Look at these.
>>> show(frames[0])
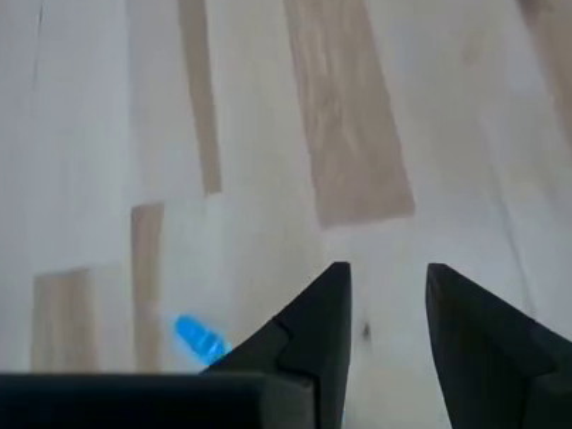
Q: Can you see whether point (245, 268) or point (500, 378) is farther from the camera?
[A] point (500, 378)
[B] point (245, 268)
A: [B] point (245, 268)
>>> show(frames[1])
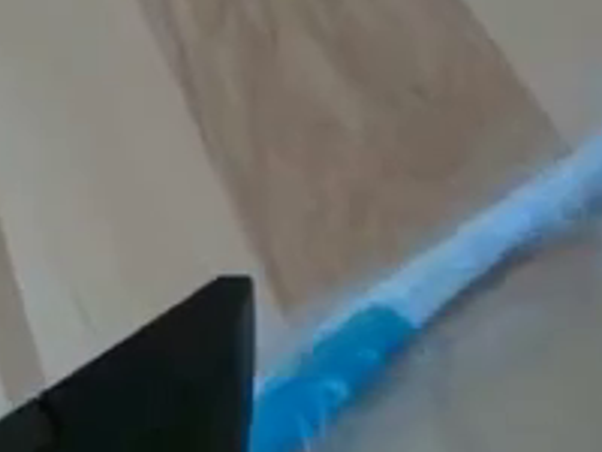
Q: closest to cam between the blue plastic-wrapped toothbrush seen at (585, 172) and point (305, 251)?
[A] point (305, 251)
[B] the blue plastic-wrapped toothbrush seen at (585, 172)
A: [B] the blue plastic-wrapped toothbrush seen at (585, 172)
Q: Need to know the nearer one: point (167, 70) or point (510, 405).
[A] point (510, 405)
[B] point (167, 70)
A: [A] point (510, 405)
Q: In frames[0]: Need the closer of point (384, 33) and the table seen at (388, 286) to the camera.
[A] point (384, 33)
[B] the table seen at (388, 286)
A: [B] the table seen at (388, 286)
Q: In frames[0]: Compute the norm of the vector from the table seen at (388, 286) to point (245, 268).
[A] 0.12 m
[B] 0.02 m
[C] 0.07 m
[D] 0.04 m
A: [C] 0.07 m
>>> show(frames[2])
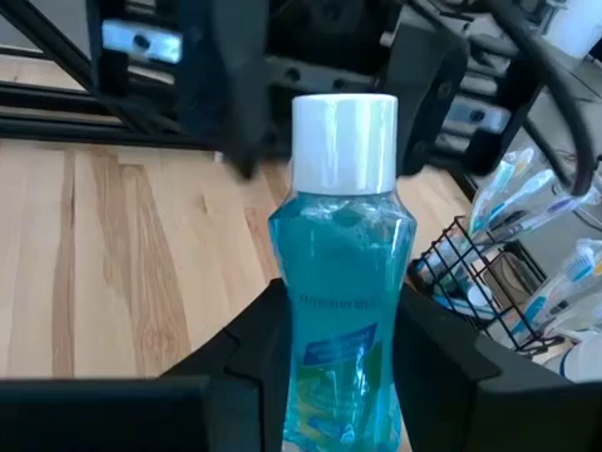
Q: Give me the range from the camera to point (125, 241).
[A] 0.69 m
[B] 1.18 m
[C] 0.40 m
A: [C] 0.40 m
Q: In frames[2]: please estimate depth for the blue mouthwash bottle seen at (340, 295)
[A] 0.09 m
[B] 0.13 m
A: [A] 0.09 m
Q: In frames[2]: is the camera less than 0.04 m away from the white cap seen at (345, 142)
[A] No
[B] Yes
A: [A] No
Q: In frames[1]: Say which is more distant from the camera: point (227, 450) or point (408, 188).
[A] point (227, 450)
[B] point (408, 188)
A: [B] point (408, 188)
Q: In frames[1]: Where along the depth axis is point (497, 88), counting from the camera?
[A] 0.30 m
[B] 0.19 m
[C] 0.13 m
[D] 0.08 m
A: [C] 0.13 m
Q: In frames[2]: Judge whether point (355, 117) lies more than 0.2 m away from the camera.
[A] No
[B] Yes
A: [A] No
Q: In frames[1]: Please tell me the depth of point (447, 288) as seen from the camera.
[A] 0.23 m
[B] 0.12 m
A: [B] 0.12 m
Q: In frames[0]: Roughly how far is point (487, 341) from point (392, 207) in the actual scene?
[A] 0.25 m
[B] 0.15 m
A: [B] 0.15 m
